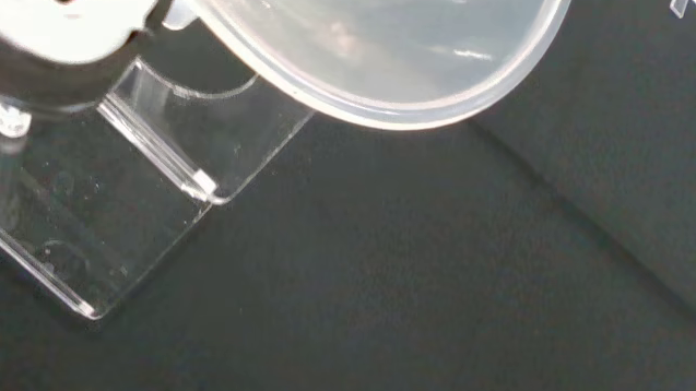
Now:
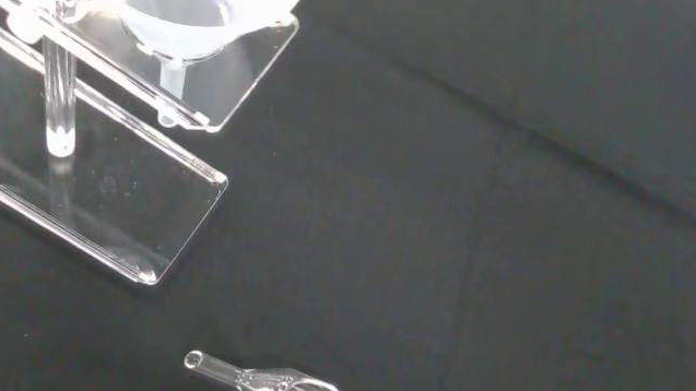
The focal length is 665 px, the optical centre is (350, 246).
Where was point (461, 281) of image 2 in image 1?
[454, 361]
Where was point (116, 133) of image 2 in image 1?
[86, 119]
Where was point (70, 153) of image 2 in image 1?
[23, 134]
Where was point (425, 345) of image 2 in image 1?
out of view
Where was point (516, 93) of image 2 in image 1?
[548, 151]
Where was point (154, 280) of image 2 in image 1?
[97, 314]
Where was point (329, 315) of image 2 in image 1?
[300, 383]
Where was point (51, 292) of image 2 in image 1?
out of view
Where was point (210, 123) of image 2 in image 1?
[220, 195]
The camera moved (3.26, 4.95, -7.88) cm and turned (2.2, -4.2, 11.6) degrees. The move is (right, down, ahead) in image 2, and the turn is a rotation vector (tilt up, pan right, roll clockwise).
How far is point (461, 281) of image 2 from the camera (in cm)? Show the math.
In image 1: (454, 361)
Lens distortion: small
With the camera's turn undone = (454, 361) rotated by (-2.2, 4.2, -11.6) degrees = (529, 360)
Parallax in y = 360 - 281 = 79 px
Pixels from centre = 360 - 246 = 114 px
Depth = (focal length * move down - pixels from centre * move ahead) / parallax = (665 * 4.95 - 114 * (-7.88)) / 79 = (3291.75 - (-898.32)) / 79 = 4190.07 / 79 = 53.0 cm
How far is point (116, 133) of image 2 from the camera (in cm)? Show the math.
In image 1: (86, 119)
Lens distortion: small
With the camera's turn undone = (86, 119) rotated by (-2.2, 4.2, -11.6) degrees = (125, 197)
Parallax in y = 197 - 133 = 64 px
Pixels from centre = 197 - 246 = -49 px
Depth = (focal length * move down - pixels from centre * move ahead) / parallax = (665 * 4.95 - (-49) * (-7.88)) / 64 = (3291.75 - 386.12) / 64 = 2905.63 / 64 = 45.4 cm
